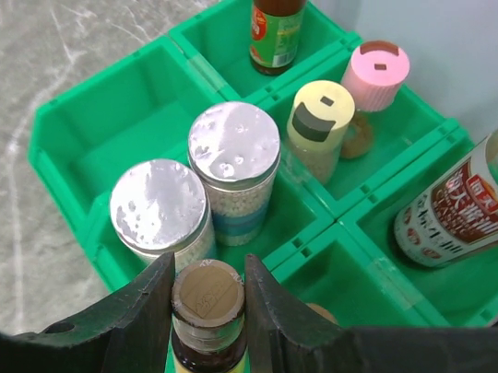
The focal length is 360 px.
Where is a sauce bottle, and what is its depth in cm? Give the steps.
Position in the image: (277, 18)
Edges: (251, 35), (299, 38)
Size in the image = √((299 − 251)² + (38 − 35)²) = 48 px
Physical size ≈ 5.0 cm
Distance from the camera = focal length × physical size ÷ size in the image = 360 × 5.0 ÷ 48 = 37.5 cm
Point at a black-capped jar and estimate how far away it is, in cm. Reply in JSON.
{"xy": [209, 341], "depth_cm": 14.1}
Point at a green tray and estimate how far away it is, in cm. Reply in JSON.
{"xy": [468, 292], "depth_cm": 29.9}
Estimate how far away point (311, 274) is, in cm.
32.0
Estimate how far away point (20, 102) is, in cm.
42.5
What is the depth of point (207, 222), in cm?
21.7
